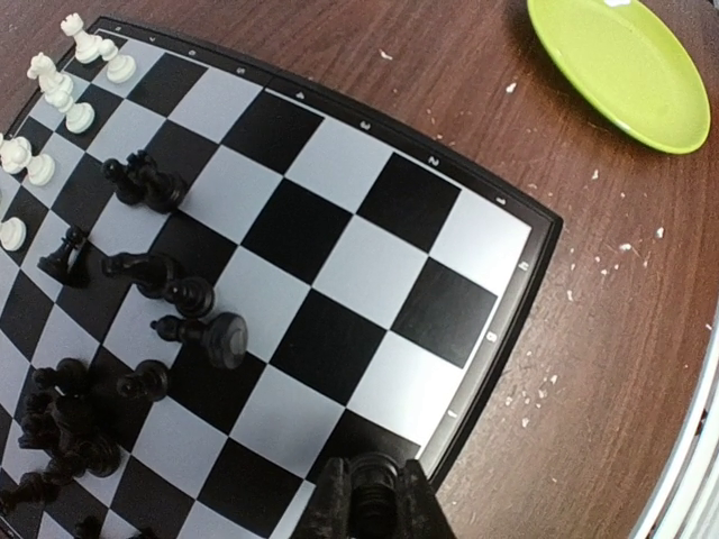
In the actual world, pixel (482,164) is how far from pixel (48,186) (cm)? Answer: 20.8
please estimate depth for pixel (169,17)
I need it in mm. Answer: 169
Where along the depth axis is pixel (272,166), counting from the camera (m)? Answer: 0.140
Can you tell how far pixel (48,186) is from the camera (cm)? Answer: 13.1
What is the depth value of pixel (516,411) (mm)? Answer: 149
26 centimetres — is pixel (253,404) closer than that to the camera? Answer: Yes.
